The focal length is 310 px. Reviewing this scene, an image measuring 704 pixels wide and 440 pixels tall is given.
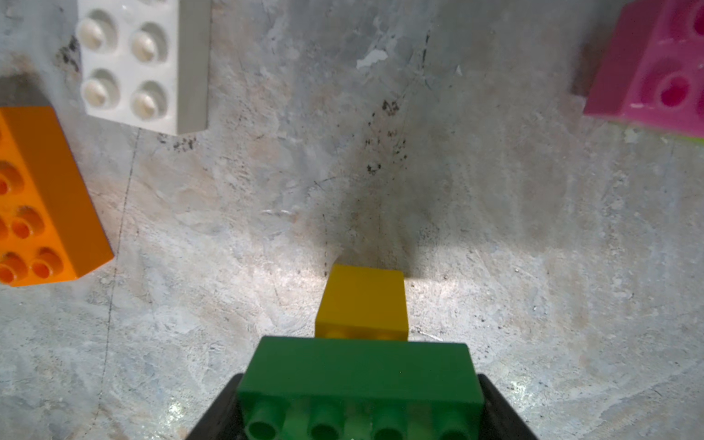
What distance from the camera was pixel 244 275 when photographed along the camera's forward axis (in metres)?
0.142

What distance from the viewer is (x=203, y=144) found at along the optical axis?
12.5cm

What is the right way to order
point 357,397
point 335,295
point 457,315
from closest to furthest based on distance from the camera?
point 357,397 < point 335,295 < point 457,315

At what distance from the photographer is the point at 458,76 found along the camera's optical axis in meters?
0.111

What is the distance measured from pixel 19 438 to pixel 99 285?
114 millimetres

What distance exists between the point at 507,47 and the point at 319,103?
0.229 feet

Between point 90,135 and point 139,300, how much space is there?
0.231 ft

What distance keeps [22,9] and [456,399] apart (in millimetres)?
184

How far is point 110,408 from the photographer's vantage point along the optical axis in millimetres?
171

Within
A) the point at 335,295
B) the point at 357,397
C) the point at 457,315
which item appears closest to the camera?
the point at 357,397

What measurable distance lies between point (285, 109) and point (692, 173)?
16.1 centimetres

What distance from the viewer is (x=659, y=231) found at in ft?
0.409

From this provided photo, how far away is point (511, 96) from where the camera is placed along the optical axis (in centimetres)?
11.2

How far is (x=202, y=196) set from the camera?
132 millimetres

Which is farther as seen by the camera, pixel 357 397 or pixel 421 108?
pixel 421 108

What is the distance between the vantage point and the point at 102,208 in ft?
0.448

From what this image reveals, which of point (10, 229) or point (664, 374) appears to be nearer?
point (10, 229)

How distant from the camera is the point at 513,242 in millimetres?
130

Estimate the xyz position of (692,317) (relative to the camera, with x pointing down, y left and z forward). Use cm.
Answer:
(4.1, -15.5, 13.6)

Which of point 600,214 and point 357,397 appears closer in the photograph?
point 357,397

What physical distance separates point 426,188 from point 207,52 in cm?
9.5

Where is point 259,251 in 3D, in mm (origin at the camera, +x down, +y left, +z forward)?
(13, 40, 138)

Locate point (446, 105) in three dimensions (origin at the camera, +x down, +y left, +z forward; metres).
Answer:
(-0.040, -0.036, 0.115)
